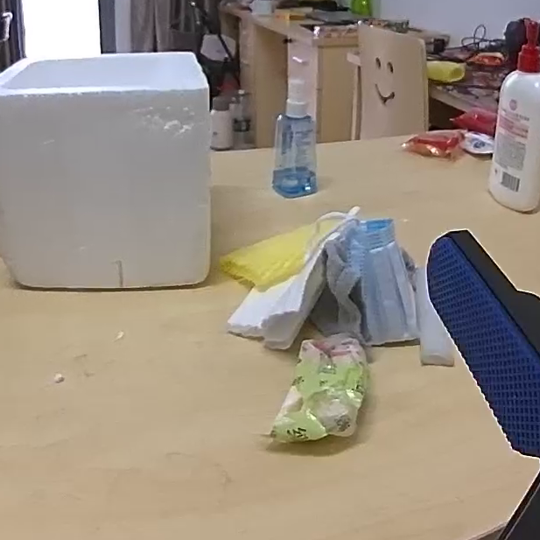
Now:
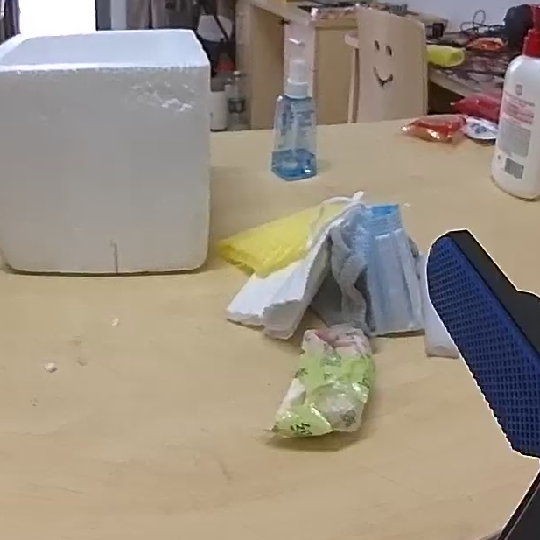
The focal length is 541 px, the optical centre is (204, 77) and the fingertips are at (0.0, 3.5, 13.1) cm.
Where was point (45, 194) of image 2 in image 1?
[52, 214]
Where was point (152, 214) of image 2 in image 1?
[154, 232]
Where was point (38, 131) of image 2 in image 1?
[45, 154]
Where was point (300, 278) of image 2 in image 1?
[297, 291]
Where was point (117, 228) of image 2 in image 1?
[121, 246]
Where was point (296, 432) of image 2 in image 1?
[292, 437]
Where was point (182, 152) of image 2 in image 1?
[183, 172]
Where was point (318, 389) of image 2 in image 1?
[314, 395]
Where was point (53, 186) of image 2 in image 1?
[60, 206]
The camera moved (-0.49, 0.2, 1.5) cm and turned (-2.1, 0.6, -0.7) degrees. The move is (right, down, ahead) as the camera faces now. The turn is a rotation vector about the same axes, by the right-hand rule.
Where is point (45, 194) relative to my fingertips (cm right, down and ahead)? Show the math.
Same point in image 1: (52, 214)
Lens distortion: small
Without the rotation = (52, 214) rotated by (2.1, -0.6, 0.7) degrees = (46, 192)
Shift in y = 192 - 194 = -2 px, too small to triangulate
Depth by eye ~ 36.9 cm
Right of the camera ~ -11.3 cm
Down from the camera ~ 8.4 cm
From the fingertips = (right, down, depth) - fingertips = (-11.3, 8.4, 36.9) - (0.0, 3.5, 13.1) = (-11.3, 4.9, 23.8) cm
Between the fingers? no
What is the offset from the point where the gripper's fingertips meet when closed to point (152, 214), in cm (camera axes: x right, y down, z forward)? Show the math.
Same point in image 1: (154, 232)
Lens distortion: small
Without the rotation = (154, 232) rotated by (2.1, -0.6, 0.7) degrees = (147, 210)
Shift in x = 147 - 152 = -5 px, too small to triangulate
Depth by eye ~ 38.2 cm
Right of the camera ~ -3.7 cm
Down from the camera ~ 9.9 cm
From the fingertips = (right, down, depth) - fingertips = (-3.7, 9.9, 38.2) - (0.0, 3.5, 13.1) = (-3.7, 6.4, 25.1) cm
Between the fingers? no
